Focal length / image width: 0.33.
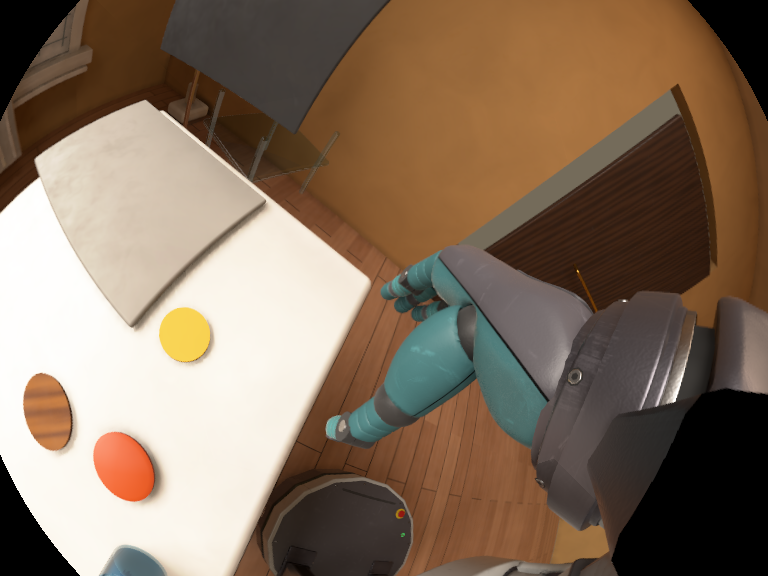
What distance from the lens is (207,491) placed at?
165 mm

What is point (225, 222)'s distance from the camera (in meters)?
0.319

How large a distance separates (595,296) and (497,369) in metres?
1.965

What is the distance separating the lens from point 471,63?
2.638 ft

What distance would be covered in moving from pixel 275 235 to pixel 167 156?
0.874 feet

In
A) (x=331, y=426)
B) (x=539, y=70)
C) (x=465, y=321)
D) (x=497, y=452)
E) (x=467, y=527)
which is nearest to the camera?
(x=465, y=321)

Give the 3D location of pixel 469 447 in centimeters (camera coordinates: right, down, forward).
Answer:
(59.2, 110.5, 143.7)

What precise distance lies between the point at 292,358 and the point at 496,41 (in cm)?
143.9

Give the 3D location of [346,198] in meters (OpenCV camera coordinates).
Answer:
(-0.243, -0.580, 1.553)

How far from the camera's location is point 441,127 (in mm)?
1087

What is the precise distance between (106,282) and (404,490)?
1.454 m

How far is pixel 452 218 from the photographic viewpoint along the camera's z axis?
1.428 m

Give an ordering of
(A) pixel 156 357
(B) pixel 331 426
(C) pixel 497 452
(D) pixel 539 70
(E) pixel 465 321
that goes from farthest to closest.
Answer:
(C) pixel 497 452 > (D) pixel 539 70 > (A) pixel 156 357 > (B) pixel 331 426 > (E) pixel 465 321

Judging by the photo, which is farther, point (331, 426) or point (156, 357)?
point (156, 357)

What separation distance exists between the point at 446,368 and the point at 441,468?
160.5cm

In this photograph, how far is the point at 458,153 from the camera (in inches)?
45.47

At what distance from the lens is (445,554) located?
2.951ft

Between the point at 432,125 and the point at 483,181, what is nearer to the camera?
the point at 432,125

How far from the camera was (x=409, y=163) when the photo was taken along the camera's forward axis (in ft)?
4.194

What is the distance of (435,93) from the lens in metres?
0.969

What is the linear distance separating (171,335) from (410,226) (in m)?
1.471

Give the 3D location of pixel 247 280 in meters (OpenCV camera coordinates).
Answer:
(-0.192, -0.011, 0.320)

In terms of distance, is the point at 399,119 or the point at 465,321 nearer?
the point at 465,321
